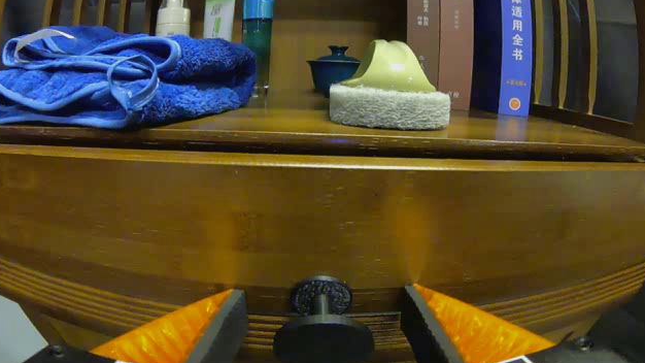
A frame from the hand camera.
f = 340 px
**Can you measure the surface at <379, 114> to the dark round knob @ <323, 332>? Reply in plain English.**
Straight line: 125 mm.

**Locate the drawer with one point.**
<314, 229>

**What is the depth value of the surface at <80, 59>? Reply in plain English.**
Roughly 150 mm from the viewpoint.

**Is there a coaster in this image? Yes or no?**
no

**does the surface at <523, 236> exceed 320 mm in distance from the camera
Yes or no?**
no

